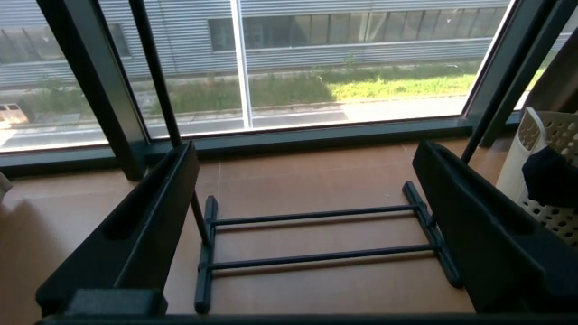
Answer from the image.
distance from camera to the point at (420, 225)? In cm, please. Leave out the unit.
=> 84.4
